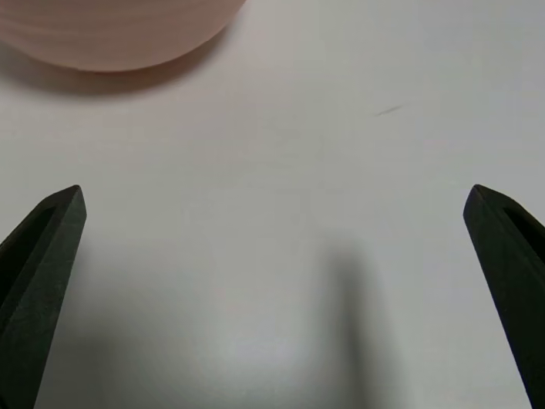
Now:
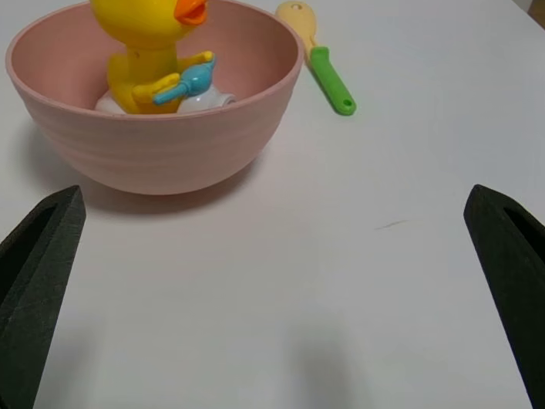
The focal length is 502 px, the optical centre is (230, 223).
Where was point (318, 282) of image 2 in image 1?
[306, 180]
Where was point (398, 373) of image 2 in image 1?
[395, 287]
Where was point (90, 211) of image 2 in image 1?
[27, 91]
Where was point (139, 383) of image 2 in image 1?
[99, 309]
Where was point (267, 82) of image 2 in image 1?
out of view
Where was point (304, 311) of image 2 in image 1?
[290, 216]
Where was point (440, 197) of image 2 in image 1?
[448, 72]
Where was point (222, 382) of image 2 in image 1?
[196, 304]
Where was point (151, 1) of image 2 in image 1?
out of view
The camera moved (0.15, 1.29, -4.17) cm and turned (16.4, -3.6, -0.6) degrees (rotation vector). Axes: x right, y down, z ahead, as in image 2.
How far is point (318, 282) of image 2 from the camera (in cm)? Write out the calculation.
Same point in image 1: (306, 180)
Lens distortion: small
With the camera's turn undone = (306, 180) rotated by (-16.4, 3.6, 0.6) degrees = (340, 327)
Parallax in y = 327 - 282 = 45 px
Pixels from centre = 327 - 223 = 104 px
Depth = (focal length * move down - pixels from centre * move ahead) / parallax = (502 * 1.29 - 104 * (-4.17)) / 45 = (647.58 - (-433.68)) / 45 = 1081.26 / 45 = 24.0 cm
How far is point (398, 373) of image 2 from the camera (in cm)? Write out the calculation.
Same point in image 1: (395, 287)
Lens distortion: small
With the camera's turn undone = (395, 287) rotated by (-16.4, 3.6, 0.6) degrees = (445, 449)
Parallax in y = 449 - 373 = 76 px
Pixels from centre = 449 - 223 = 226 px
Depth = (focal length * move down - pixels from centre * move ahead) / parallax = (502 * 1.29 - 226 * (-4.17)) / 76 = (647.58 - (-942.42)) / 76 = 1590 / 76 = 20.9 cm
